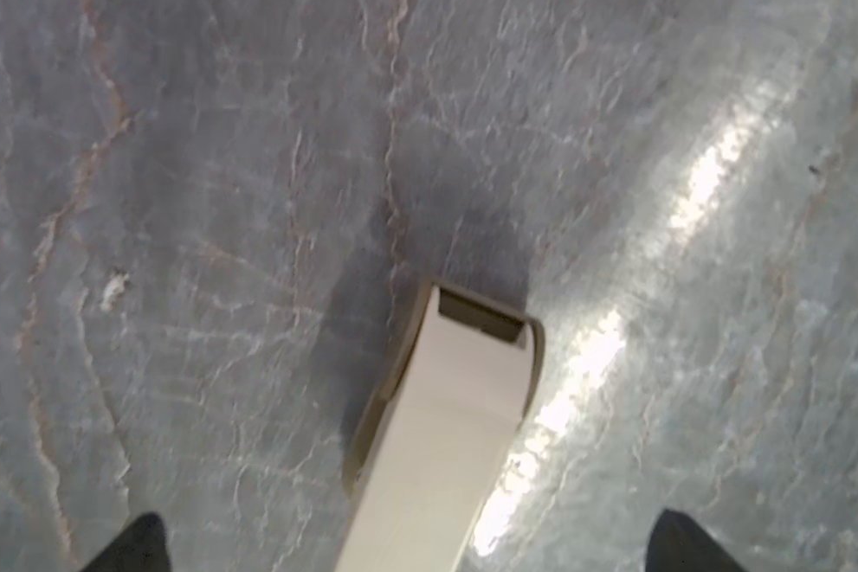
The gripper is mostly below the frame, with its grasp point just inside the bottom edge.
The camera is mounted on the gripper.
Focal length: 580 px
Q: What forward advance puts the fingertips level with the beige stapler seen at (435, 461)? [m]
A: 0.014 m forward.
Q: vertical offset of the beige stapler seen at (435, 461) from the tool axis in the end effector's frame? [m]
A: A correction of 0.004 m up.
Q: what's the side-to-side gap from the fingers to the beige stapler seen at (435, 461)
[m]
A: About 0.005 m right.
